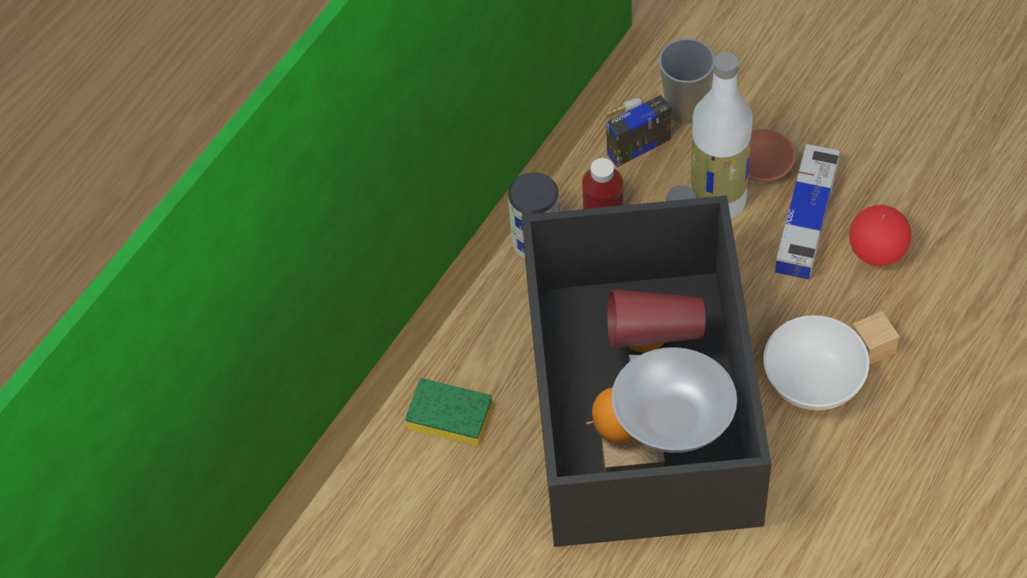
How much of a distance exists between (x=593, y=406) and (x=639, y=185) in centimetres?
41.6

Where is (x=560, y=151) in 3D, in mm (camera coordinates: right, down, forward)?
(83, -241, 3675)

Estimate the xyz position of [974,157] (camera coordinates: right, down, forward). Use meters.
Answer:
(0.627, -0.179, 2.856)

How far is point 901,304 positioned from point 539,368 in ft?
1.73

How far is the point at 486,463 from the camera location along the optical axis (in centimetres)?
265.0

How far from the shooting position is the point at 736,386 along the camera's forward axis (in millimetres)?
2647

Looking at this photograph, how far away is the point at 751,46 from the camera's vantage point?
2974mm

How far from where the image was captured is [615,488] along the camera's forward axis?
2460mm

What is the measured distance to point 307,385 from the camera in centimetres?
325.9

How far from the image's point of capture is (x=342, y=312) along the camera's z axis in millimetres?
3251

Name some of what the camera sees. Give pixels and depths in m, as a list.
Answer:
- bottle (602, 185): 2.750 m

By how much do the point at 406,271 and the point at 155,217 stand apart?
825mm

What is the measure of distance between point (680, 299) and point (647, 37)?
126.4 centimetres

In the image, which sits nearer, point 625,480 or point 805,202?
point 625,480

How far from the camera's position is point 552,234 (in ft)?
8.74

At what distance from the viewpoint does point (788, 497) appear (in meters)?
2.60

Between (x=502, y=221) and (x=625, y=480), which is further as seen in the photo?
(x=502, y=221)
